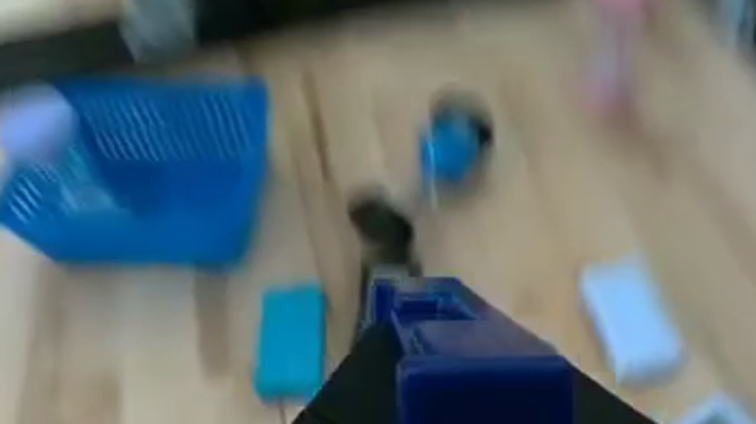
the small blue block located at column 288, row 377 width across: 36 millimeters
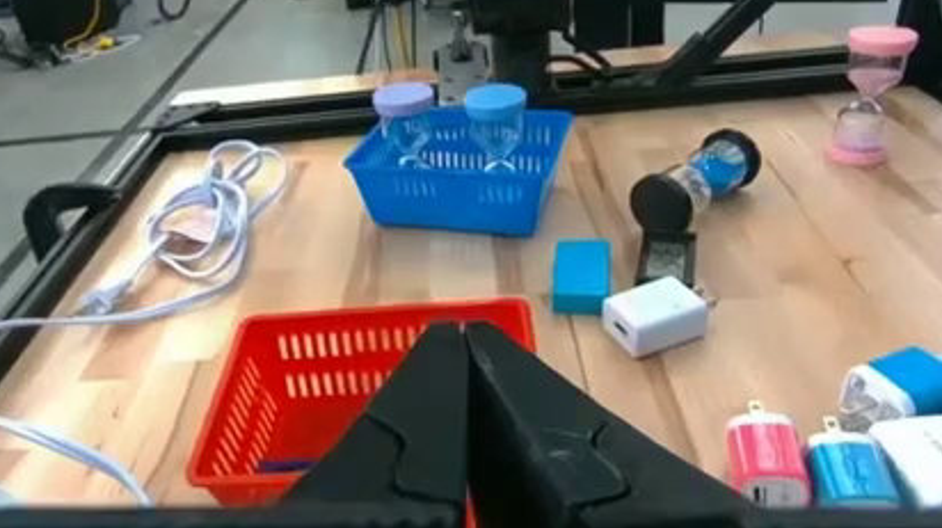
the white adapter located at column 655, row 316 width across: 39 millimeters
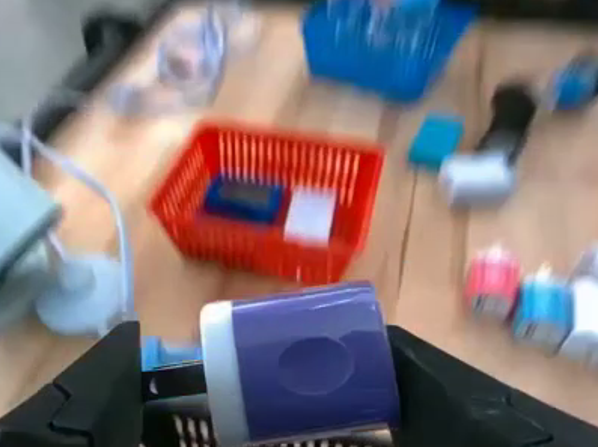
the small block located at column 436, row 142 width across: 35 millimeters
